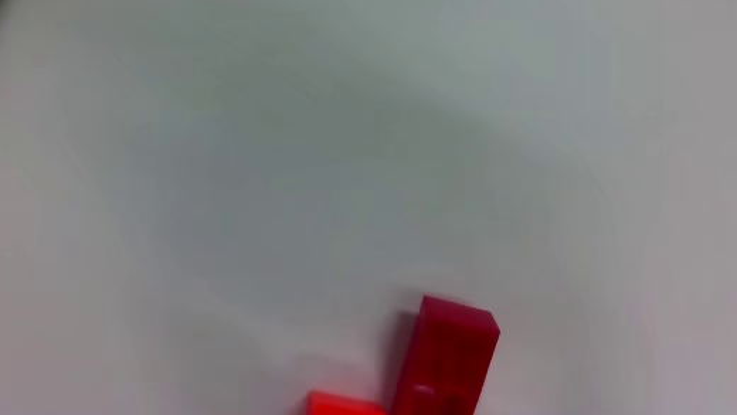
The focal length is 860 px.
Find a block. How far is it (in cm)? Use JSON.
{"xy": [442, 366], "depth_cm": 18.1}
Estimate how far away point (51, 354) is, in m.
0.186
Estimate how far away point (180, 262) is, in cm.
19.0
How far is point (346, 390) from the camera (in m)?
0.189
